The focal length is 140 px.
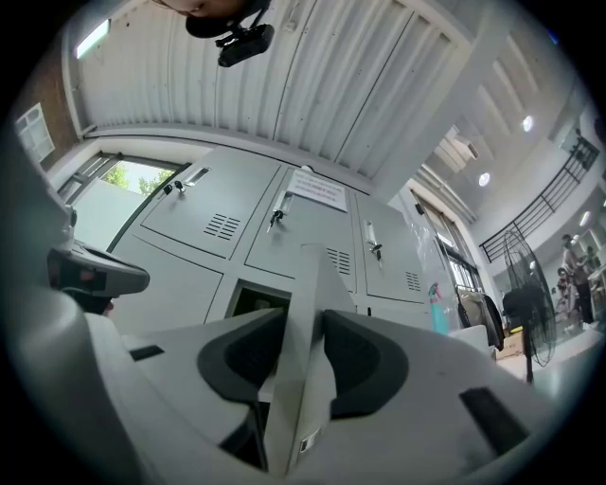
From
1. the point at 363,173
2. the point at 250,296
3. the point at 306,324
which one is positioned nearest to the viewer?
the point at 306,324

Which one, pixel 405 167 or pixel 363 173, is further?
pixel 363 173

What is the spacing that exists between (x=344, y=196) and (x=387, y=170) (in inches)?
48.56

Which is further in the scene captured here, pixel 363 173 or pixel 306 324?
pixel 363 173

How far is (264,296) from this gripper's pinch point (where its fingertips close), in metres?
0.199

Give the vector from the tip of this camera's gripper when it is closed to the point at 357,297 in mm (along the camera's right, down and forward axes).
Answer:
(134, 86, 207)

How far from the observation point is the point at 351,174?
1488 mm

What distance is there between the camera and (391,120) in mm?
1030

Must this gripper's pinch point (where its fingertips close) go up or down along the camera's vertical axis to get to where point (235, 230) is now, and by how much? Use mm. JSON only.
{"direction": "up", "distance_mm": 73}

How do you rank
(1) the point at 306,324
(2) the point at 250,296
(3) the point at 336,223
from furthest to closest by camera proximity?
(3) the point at 336,223
(2) the point at 250,296
(1) the point at 306,324

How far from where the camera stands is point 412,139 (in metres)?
0.967

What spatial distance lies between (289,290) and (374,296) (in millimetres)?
221

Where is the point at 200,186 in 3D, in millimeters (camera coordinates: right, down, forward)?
(-303, -156, 350)

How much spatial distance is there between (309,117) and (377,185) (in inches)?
40.21

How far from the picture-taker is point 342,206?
0.486 m

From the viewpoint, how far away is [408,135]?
1.012 metres

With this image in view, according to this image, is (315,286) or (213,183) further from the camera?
(213,183)

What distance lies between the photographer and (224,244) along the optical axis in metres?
0.287

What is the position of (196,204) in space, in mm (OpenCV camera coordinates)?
(-280, -92, 316)

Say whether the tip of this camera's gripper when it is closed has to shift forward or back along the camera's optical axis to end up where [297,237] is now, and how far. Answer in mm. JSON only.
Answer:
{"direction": "forward", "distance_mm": 252}

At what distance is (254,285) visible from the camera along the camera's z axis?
0.268 meters

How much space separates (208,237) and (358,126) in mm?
1605

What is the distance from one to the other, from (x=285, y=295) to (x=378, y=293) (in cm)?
24.1

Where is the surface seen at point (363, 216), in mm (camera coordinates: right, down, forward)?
(216, -84, 498)

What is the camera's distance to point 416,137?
0.919 m

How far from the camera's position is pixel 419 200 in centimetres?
349.1

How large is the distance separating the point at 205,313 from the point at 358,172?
1.848m
